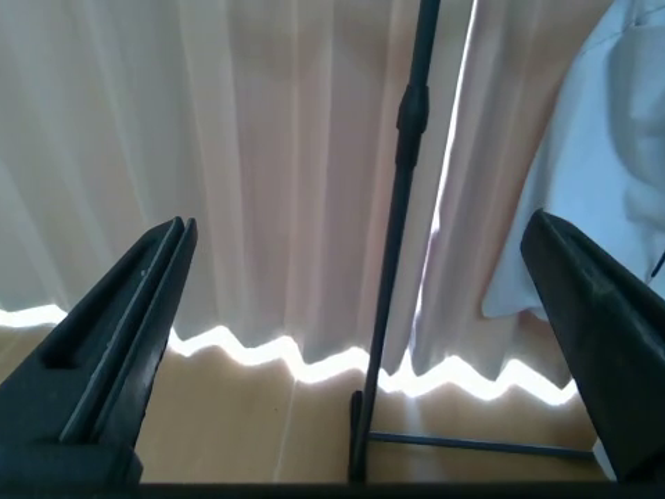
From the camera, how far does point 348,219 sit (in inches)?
36.14

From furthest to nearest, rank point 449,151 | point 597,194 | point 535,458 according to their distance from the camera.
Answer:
1. point 535,458
2. point 449,151
3. point 597,194

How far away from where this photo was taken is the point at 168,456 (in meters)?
0.995

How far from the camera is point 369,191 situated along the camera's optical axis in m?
0.884

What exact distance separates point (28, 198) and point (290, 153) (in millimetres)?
618

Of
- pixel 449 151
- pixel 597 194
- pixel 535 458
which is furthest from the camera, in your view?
pixel 535 458

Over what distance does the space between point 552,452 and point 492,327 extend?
31.3 centimetres

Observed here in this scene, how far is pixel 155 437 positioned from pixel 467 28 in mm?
1045

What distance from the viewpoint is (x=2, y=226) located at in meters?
1.059

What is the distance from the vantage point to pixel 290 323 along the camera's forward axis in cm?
117.9

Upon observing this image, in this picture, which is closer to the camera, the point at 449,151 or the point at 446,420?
the point at 449,151

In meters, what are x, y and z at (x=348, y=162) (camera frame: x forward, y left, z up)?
(0.839, -0.030, 0.161)

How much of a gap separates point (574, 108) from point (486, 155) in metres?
0.179

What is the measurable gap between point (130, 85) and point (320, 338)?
0.706 metres

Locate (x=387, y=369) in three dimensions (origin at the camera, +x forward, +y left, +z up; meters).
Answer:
(1.174, -0.143, -0.312)

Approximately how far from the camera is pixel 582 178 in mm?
658

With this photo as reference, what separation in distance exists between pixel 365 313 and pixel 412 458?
1.127ft

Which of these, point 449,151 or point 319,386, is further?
point 319,386

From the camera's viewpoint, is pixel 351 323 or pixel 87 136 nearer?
pixel 87 136

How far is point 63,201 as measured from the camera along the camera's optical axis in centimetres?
98.0

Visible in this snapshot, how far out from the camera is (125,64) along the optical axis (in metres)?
0.769

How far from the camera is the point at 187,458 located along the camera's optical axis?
994mm

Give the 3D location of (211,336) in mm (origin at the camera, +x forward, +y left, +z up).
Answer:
(1227, 332, -237)
